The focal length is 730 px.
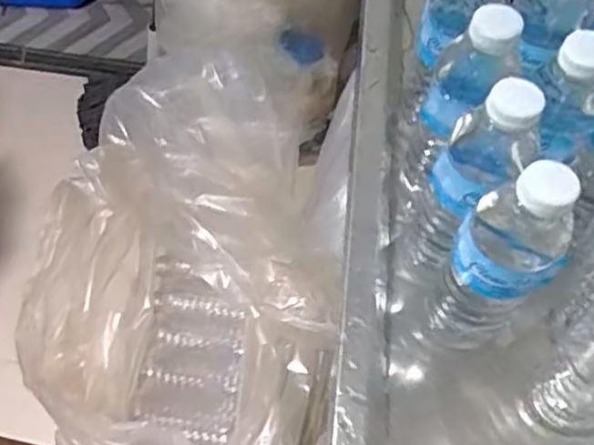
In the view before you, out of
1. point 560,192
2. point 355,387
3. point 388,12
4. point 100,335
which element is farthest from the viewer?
point 100,335

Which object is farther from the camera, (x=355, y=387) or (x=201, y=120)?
(x=201, y=120)

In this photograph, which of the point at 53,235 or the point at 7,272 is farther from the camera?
the point at 7,272

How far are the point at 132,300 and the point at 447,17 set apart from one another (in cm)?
55.4

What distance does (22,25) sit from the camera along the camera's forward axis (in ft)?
6.688

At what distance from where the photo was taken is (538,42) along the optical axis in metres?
0.559

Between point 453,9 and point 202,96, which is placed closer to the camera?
point 453,9

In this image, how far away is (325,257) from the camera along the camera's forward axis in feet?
2.809

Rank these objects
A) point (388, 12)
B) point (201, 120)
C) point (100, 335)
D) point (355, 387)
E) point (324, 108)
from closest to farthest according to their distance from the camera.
point (355, 387), point (388, 12), point (100, 335), point (201, 120), point (324, 108)

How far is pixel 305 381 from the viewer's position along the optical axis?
0.815 meters

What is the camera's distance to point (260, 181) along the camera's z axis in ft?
3.214

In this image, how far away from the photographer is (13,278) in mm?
1693

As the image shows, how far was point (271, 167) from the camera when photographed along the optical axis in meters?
0.988

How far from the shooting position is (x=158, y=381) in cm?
100.6

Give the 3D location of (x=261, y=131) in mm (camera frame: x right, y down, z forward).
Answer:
(-49, -123, 1000)

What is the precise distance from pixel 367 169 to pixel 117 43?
1.468m

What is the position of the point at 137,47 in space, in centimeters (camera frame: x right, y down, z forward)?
(-42.3, -45.9, 191.0)

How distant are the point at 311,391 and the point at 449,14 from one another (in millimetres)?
438

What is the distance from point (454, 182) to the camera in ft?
1.646

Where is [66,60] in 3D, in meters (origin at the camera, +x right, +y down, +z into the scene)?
(-0.634, -0.446, 1.977)

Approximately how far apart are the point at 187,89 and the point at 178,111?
31mm

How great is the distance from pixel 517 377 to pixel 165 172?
1.595 ft

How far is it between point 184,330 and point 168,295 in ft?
0.186
